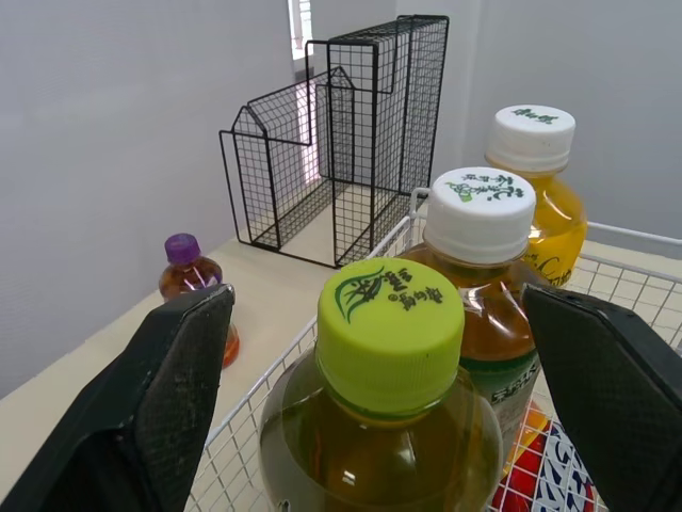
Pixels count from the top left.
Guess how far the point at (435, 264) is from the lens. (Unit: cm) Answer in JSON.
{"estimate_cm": 13.2}
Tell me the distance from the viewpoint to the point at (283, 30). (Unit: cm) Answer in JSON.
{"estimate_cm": 83.6}
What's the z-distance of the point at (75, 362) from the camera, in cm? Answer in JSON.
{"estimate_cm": 47.0}
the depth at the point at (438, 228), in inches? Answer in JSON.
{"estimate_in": 4.9}
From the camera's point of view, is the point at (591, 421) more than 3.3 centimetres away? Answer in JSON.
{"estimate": true}
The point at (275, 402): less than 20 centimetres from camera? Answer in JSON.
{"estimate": true}
